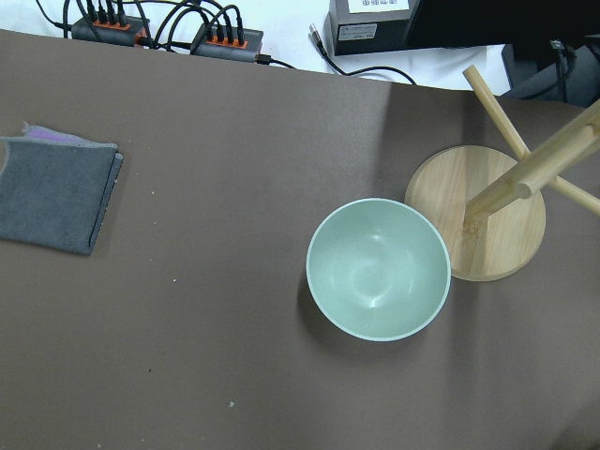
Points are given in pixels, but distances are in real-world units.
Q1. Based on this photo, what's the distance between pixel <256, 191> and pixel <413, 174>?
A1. Around 176 mm.

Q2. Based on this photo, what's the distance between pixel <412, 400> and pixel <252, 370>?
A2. Around 160 mm.

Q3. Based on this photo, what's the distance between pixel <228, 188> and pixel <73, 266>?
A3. Around 183 mm.

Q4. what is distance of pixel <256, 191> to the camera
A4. Around 481 mm.

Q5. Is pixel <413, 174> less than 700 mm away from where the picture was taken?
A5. Yes.

